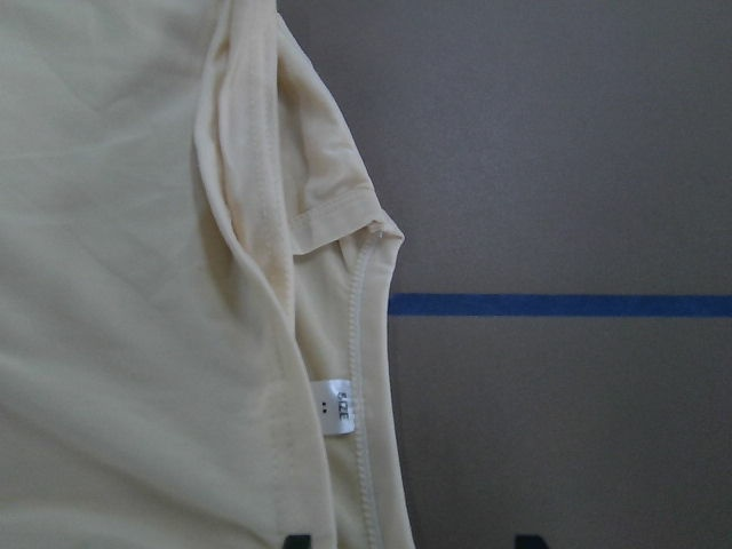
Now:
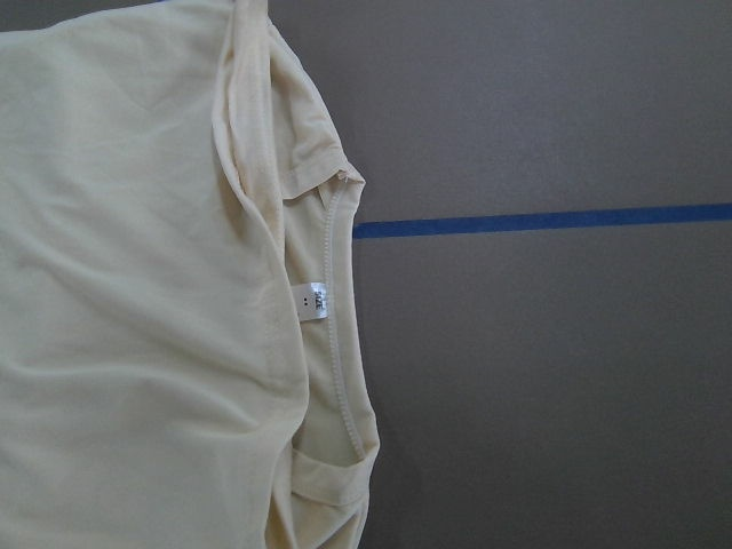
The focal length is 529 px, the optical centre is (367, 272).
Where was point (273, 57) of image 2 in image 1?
[282, 56]
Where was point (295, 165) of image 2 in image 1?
[308, 207]
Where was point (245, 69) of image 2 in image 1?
[243, 68]
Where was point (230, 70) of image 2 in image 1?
[223, 67]
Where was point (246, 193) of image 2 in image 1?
[243, 245]
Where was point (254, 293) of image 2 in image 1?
[251, 395]
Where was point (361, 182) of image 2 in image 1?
[400, 237]
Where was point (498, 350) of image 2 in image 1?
[586, 484]
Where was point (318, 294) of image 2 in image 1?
[342, 397]
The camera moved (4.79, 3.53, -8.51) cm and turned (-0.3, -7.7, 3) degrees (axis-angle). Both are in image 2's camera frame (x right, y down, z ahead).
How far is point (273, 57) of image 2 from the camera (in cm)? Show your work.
Match in image 1: (282, 56)
Lens distortion: small
With the camera's turn undone = (282, 56) rotated by (0.3, 7.7, -3) degrees = (343, 59)
Shift in x = 343 - 273 = 70 px
Pixels from centre = 343 - 367 = -24 px
Depth = (focal length * move right - pixels from centre * move ahead) / shift = (529 * 4.79 - (-24) * (-8.51)) / 70 = (2533.91 - 204.24) / 70 = 2329.67 / 70 = 33.3 cm
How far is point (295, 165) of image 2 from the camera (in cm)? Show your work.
Match in image 1: (308, 207)
Lens distortion: small
With the camera's turn undone = (308, 207) rotated by (0.3, 7.7, -3) degrees = (376, 206)
Shift in x = 376 - 295 = 81 px
Pixels from centre = 376 - 367 = 9 px
Depth = (focal length * move right - pixels from centre * move ahead) / shift = (529 * 4.79 - 9 * (-8.51)) / 81 = (2533.91 - (-76.59)) / 81 = 2610.5 / 81 = 32.2 cm
